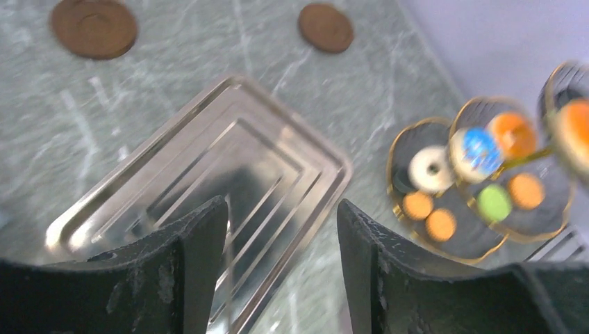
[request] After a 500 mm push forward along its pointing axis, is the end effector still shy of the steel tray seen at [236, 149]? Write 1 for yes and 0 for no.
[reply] 0
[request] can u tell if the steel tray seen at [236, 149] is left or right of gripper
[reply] left
